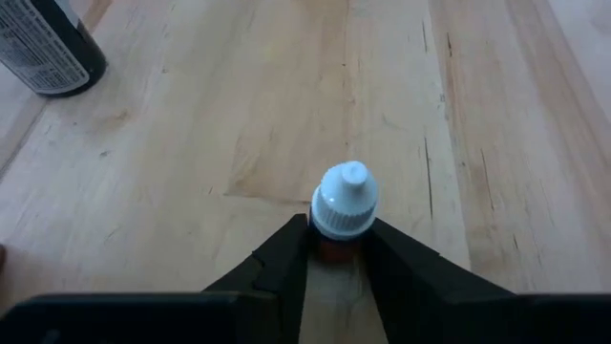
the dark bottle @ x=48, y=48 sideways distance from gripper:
left by 0.111 m
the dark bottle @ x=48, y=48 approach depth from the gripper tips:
0.032 m
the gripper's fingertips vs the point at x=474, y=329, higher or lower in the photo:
higher
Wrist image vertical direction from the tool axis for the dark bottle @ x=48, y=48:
up
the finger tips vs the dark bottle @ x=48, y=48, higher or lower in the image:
lower
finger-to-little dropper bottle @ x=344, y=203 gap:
0.033 m
